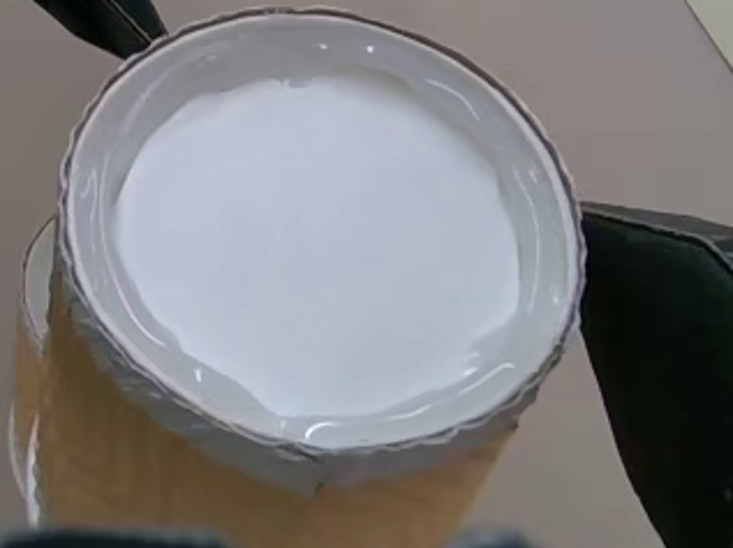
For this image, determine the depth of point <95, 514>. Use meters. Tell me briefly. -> The depth is 0.102 metres.
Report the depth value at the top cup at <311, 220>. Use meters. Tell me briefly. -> The top cup at <311, 220> sits about 0.090 metres away.
